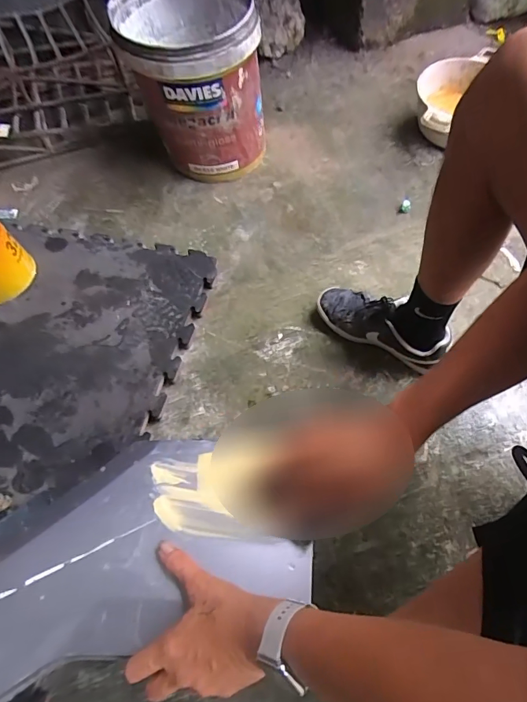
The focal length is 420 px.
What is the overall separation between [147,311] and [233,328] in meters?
0.18

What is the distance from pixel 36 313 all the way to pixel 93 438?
0.33 metres

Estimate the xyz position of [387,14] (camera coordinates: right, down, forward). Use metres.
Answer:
(0.400, -1.029, 1.329)

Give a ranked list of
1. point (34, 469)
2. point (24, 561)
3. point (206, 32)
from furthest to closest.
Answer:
1. point (206, 32)
2. point (34, 469)
3. point (24, 561)

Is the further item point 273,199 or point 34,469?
point 273,199

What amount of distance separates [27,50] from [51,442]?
4.054ft

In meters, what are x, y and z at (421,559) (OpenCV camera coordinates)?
(0.259, 0.341, 0.623)

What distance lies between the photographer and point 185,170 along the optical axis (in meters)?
1.13

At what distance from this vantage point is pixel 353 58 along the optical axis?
4.496 feet

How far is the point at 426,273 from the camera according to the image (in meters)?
0.59

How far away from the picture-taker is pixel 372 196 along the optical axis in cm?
105.1

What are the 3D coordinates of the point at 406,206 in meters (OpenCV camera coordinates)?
(0.360, -0.350, 1.011)

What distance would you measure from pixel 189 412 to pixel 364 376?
346 mm

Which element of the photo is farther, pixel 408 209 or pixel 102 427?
pixel 408 209

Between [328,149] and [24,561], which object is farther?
[328,149]

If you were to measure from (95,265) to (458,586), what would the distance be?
3.066 feet

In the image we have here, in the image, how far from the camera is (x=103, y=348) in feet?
2.95

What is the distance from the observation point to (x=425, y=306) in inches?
29.10

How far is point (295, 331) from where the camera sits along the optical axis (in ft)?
2.90

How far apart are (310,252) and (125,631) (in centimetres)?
80.3

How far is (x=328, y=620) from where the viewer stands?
1.035ft

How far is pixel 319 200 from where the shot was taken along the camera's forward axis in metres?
1.07

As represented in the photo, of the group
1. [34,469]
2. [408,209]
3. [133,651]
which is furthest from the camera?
[408,209]
